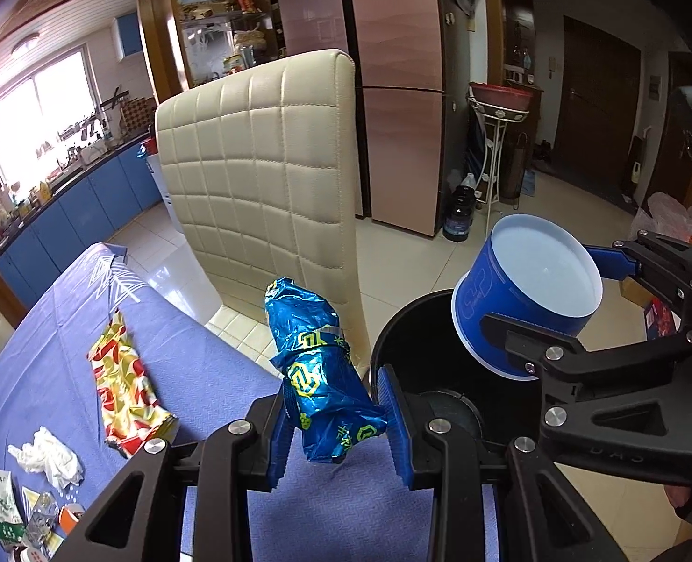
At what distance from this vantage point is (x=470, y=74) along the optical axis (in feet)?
4.102

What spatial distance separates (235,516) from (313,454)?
4.7 cm

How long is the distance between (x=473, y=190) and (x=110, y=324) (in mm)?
1721

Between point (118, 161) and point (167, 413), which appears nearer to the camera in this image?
point (167, 413)

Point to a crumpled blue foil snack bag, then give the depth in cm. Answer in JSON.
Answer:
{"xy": [321, 370], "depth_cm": 9.1}

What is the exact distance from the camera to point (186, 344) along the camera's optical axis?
22.4 cm

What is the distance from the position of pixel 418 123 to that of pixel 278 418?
1.338 m

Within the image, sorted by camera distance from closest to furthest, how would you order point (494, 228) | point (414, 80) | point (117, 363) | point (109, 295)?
point (494, 228)
point (117, 363)
point (109, 295)
point (414, 80)

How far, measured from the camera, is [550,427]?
0.193 ft

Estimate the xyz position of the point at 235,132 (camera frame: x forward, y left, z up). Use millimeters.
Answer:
(323, 144, 198)

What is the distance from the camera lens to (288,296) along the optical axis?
4.40 inches

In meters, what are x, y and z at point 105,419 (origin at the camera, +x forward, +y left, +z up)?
(0.138, 0.179, -0.099)

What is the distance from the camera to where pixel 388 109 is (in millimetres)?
1151

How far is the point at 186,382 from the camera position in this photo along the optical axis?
19.4 centimetres

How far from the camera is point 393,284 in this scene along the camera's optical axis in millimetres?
1315

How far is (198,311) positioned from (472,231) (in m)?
1.597

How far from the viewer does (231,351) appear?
0.741 feet

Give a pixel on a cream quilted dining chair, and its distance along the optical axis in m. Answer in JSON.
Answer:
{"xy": [265, 188], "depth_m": 0.347}

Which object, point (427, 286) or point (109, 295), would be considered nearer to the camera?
point (109, 295)
